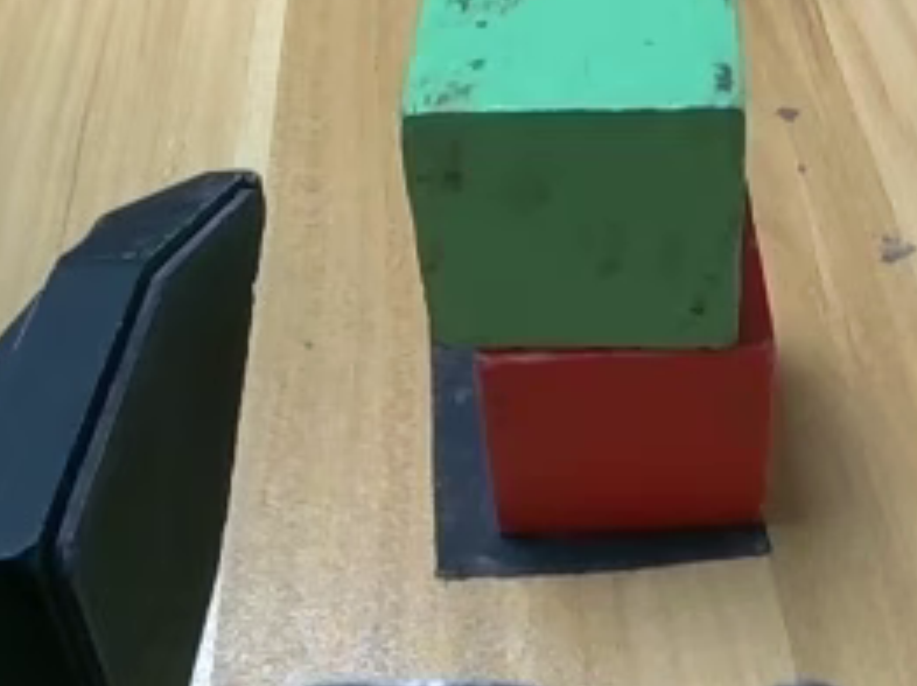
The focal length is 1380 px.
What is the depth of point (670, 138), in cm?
15.6
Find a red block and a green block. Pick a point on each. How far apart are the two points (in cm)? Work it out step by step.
Red block: pixel (603, 439), depth ≈ 18.7 cm
Green block: pixel (579, 78), depth ≈ 15.8 cm
Offset across the image ≈ 4.7 cm
Depth offset = 18.7 - 15.8 = 2.9 cm
Distance = √(offset across the image² + depth offset²) = √(4.7² + 2.9²) = 5.5 cm
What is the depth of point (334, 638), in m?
0.190
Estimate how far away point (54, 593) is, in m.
0.080
